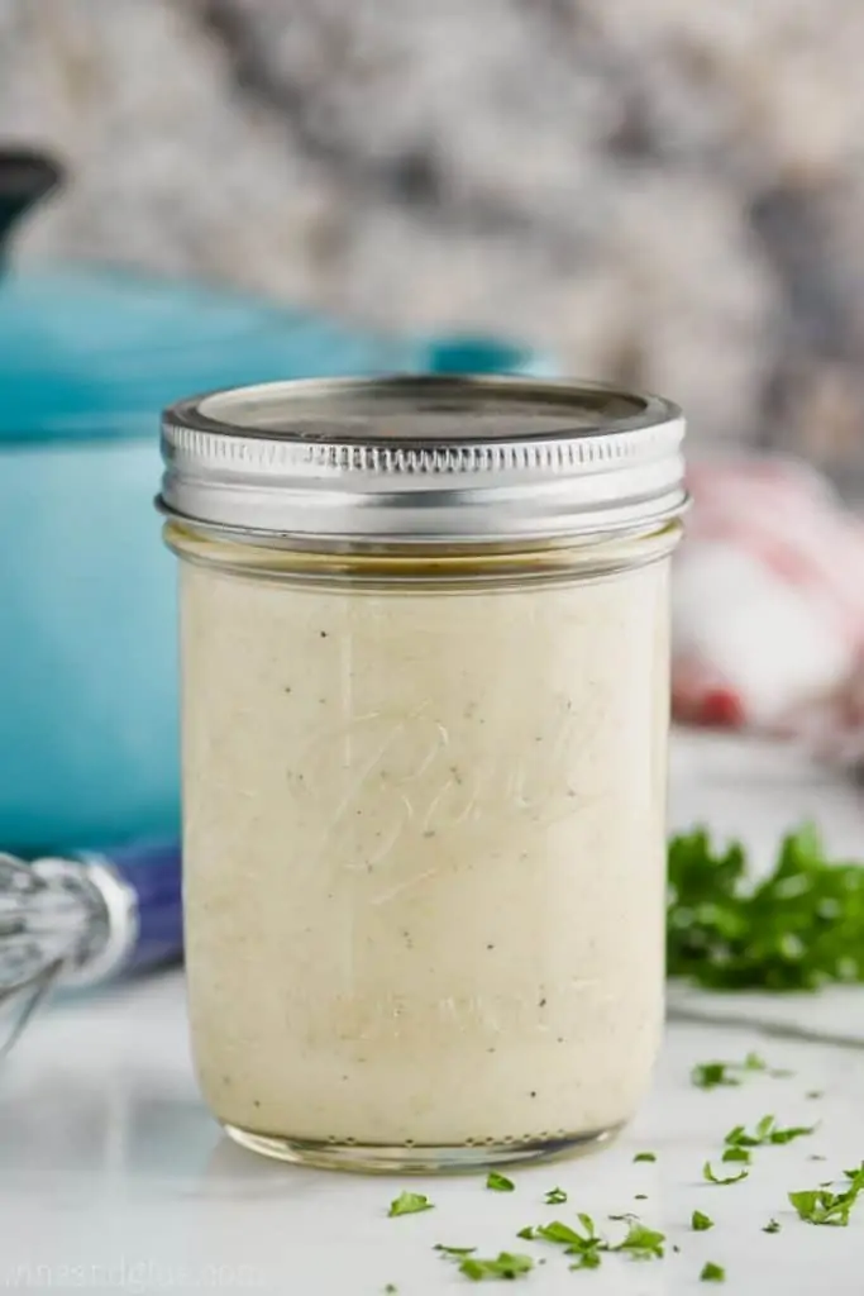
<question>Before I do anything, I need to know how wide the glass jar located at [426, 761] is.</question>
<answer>8.2 centimeters wide.</answer>
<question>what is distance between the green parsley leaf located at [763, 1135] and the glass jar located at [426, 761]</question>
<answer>It's about 10.3 centimeters.</answer>
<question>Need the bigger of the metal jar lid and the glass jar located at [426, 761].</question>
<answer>Looks like the glass jar.</answer>
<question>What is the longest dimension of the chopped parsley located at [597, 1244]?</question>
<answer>2.4 centimeters or so.</answer>
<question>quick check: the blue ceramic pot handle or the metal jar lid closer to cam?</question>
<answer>The closer one is the metal jar lid.</answer>
